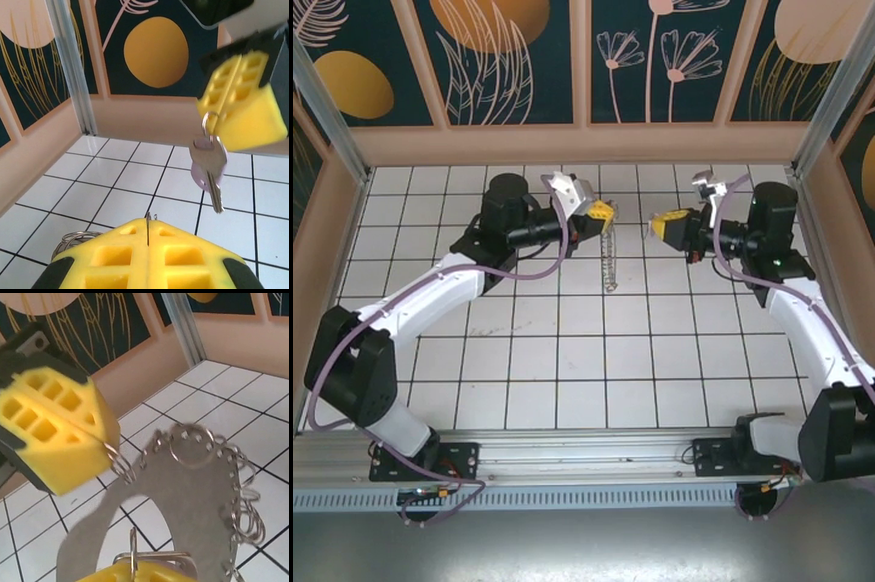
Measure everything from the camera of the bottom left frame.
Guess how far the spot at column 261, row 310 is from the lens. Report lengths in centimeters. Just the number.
67.0
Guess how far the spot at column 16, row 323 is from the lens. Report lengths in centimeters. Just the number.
73.2
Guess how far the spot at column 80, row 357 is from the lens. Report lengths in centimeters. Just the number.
81.5
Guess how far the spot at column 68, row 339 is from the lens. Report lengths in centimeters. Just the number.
78.9
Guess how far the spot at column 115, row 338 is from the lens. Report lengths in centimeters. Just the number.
83.9
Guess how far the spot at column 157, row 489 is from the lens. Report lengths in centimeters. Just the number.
16.5
